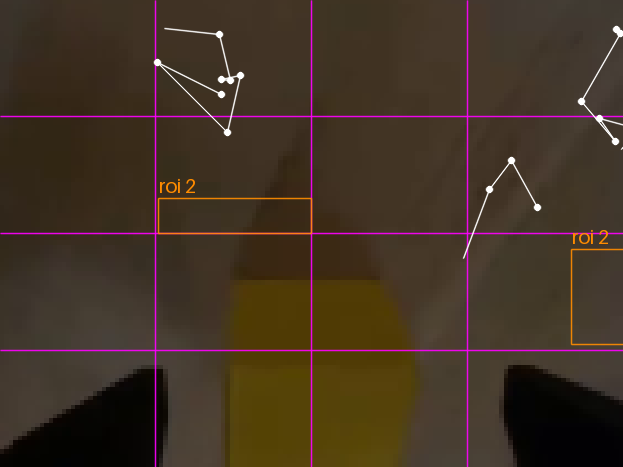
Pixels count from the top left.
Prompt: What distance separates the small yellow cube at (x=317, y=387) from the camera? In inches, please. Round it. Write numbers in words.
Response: Four inches

